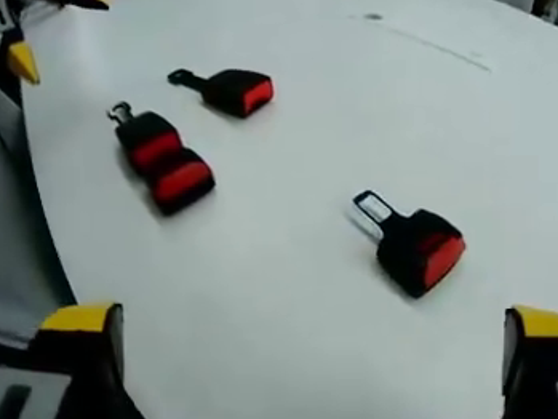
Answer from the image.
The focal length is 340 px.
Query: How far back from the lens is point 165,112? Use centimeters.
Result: Roughly 36.1 centimeters.
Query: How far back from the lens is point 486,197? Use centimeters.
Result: Roughly 26.2 centimeters.
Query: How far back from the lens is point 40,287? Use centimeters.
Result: Roughly 21.7 centimeters.
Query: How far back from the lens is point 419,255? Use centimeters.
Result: Roughly 20.2 centimeters.
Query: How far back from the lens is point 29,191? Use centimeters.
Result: Roughly 30.2 centimeters.
